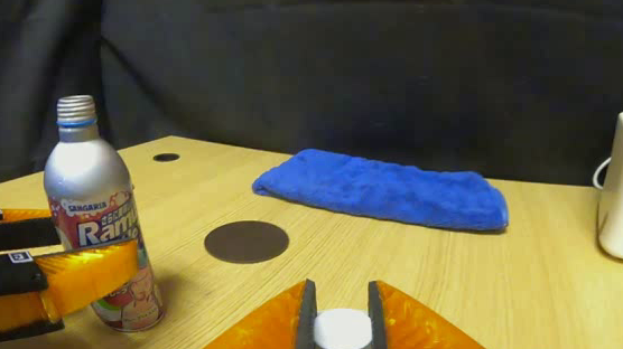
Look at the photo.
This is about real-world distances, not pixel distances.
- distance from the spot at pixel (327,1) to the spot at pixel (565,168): 478 millimetres.
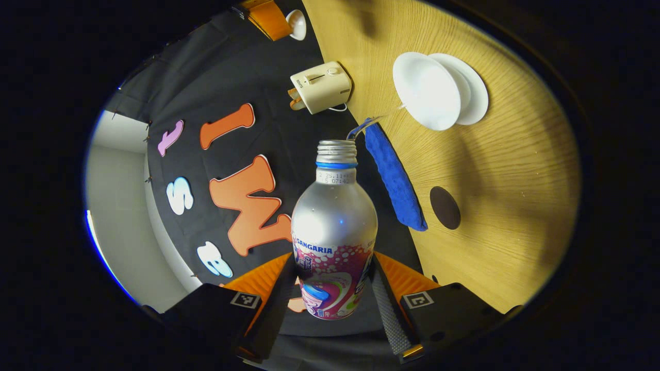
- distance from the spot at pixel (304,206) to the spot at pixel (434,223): 352 millimetres.
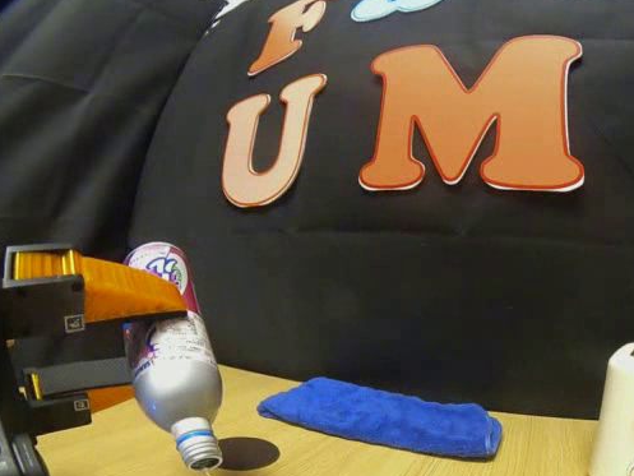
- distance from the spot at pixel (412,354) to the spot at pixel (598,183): 394 millimetres.
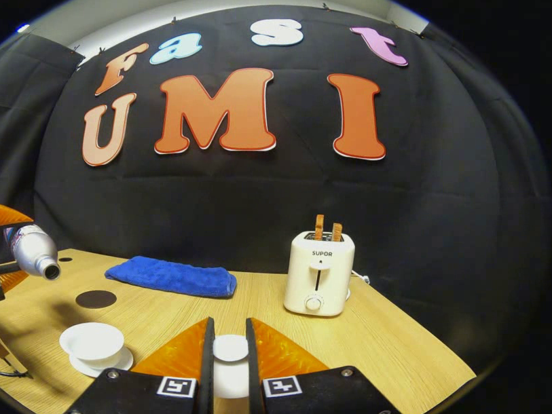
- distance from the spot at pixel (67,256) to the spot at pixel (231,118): 759 millimetres.
